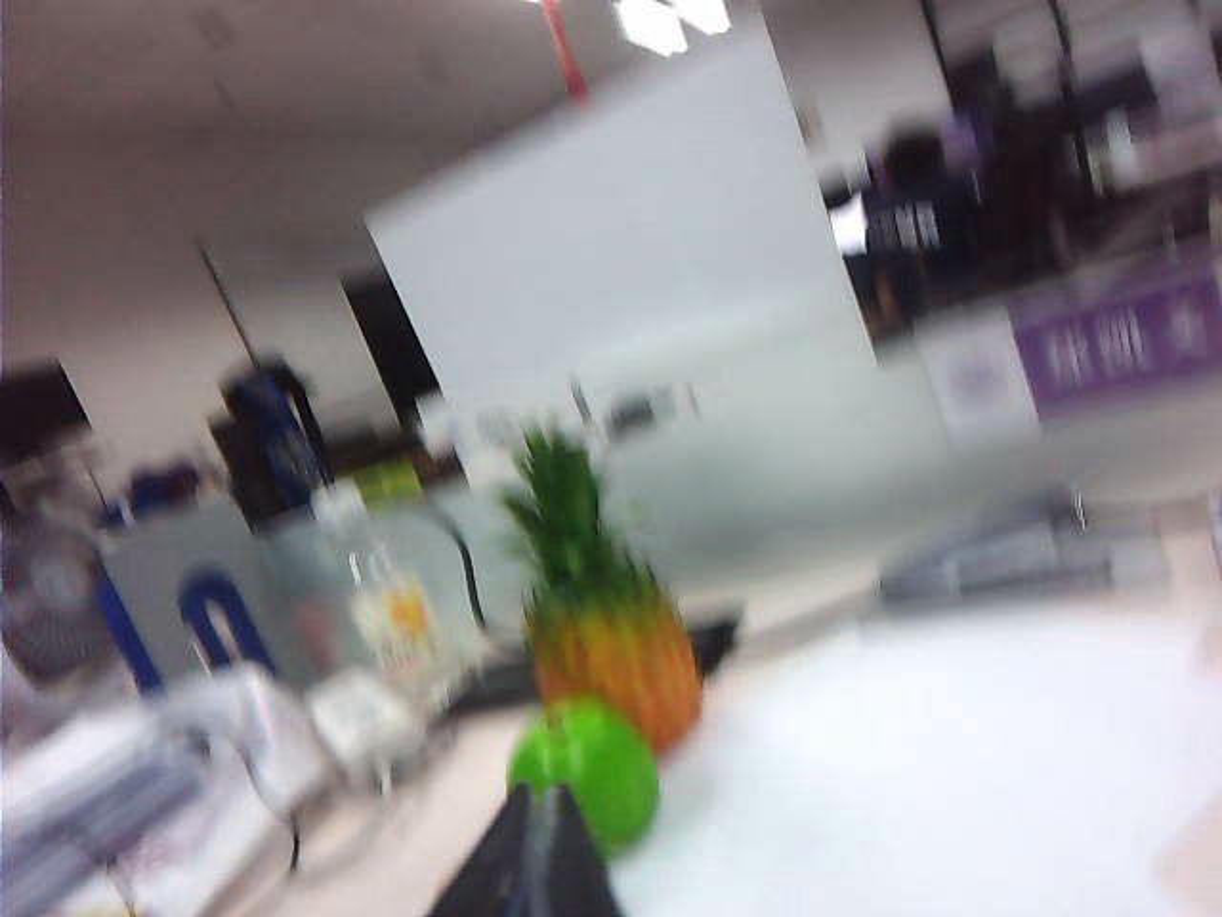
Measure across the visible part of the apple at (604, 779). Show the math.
Real size ≈ 8.0 cm
Edge pixels: (529, 724), (653, 816)
Apparent size = √((653 − 529)² + (816 − 724)²) = 154 px
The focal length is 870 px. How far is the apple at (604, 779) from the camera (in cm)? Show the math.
Distance from the camera = focal length × real size / apparent size = 870 × 8.0 / 154 = 45.2 cm
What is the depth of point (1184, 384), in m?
0.559
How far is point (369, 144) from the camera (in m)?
5.033
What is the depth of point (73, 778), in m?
0.655
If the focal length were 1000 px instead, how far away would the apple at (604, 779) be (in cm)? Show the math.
Distance from the camera = focal length × real size / apparent size = 1000 × 8.0 / 154 = 51.9 cm
